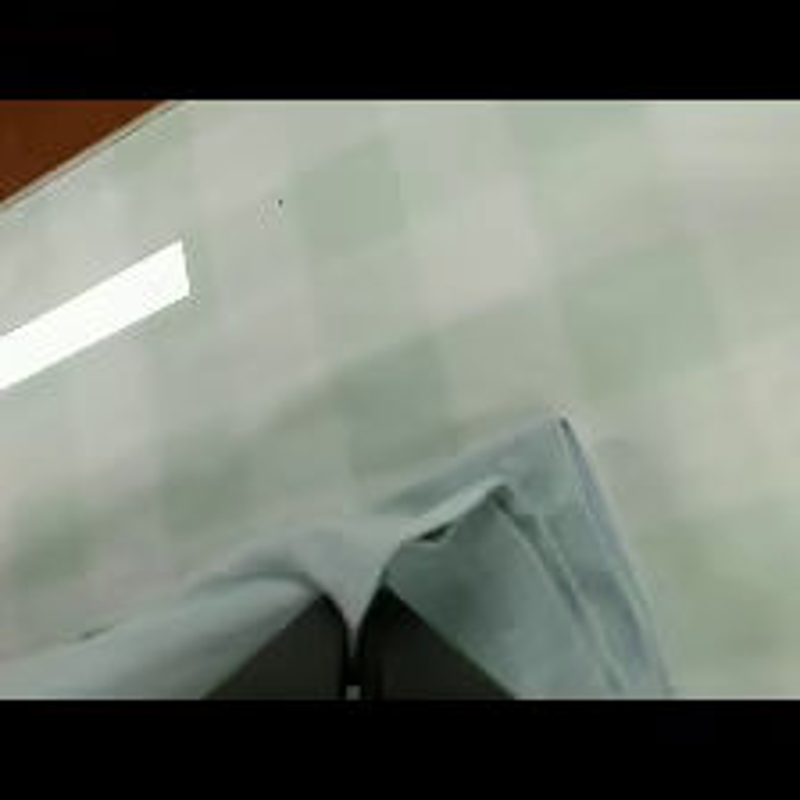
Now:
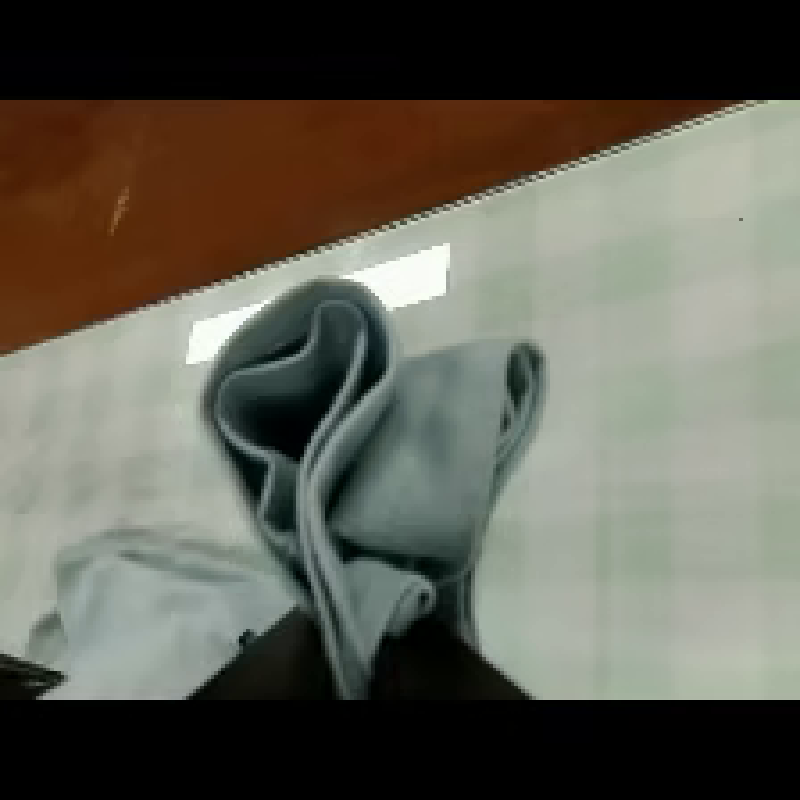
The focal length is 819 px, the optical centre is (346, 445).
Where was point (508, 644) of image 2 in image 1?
out of view
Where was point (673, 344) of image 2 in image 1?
[237, 413]
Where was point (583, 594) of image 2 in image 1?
out of view
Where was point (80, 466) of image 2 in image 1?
out of view
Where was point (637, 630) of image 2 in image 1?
out of view
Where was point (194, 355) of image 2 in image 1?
out of view
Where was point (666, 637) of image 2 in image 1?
out of view
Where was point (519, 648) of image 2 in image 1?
out of view
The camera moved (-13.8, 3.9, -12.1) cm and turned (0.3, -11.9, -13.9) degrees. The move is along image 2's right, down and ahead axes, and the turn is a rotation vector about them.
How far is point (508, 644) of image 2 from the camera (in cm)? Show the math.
Same point in image 1: out of view, so can't triangulate
Depth ~ 42.1 cm
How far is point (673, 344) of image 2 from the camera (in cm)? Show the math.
Same point in image 1: (237, 413)
Lens distortion: small
Without the rotation = (237, 413) rotated by (-0.3, 11.9, 13.9) degrees = (417, 413)
Parallax in x = 417 - 673 = -256 px
Pixels from centre = 417 - 346 = 71 px
Depth = (focal length * move right - pixels from centre * move ahead) / parallax = (819 * (-13.8) - 71 * (-12.1)) / (-256) = (-11302.2 - (-859.1)) / (-256) = -10443.1 / (-256) = 40.8 cm
